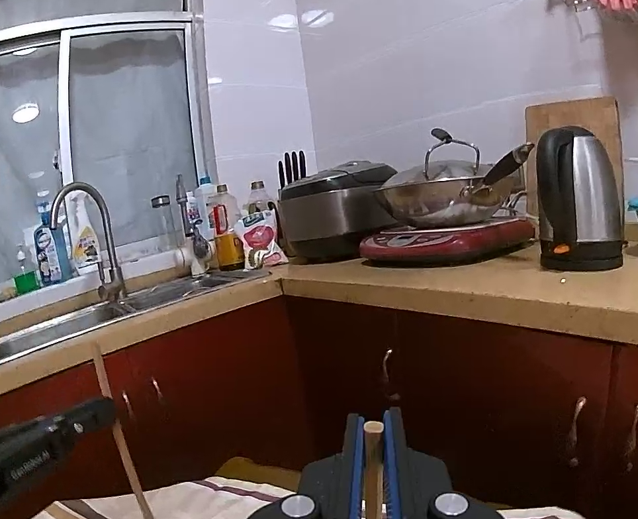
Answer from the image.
> Does the camera see pixel (77,192) from a shorter distance than pixel (388,182)?
no
> Estimate the real-world distance between pixel (112,350) and pixel (242,87).
118.8 cm
> What's the distance between pixel (77,192) and pixel (433,54)?
124.6 cm
> How far is pixel (487,0) from me, looking through this camera?
94.7 cm
> Please compute the straight-line distance between pixel (242,241) and pixel (388,182).
51.8 cm
> camera to pixel (242,241) distance pls
121.9 cm
> Please report the distance between the lens and pixel (112,350).
71.4 cm
> How much farther off is pixel (242,87) than pixel (433,54)?
38.1 cm
